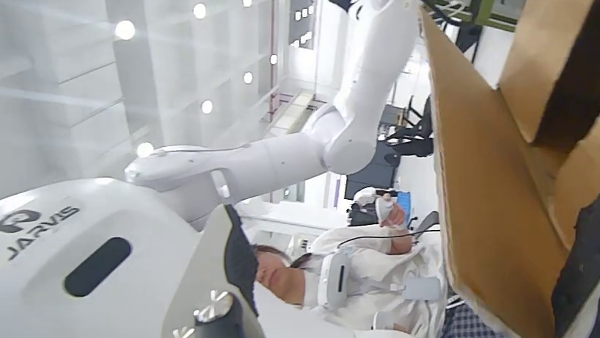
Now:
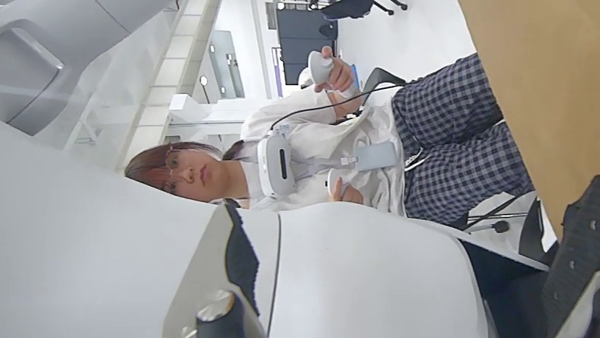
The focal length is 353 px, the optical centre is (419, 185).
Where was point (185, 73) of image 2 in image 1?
hidden
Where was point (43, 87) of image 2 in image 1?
[213, 204]
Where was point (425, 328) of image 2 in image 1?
out of view
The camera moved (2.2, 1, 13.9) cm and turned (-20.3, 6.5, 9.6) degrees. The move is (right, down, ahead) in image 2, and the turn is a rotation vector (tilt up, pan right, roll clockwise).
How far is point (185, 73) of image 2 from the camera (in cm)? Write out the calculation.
In image 1: hidden, so can't triangulate
Depth by eye ≈ 553.7 cm
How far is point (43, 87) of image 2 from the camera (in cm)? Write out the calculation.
In image 1: (213, 204)
Lens distortion: too large to triangulate
Depth by eye ≈ 36.5 cm
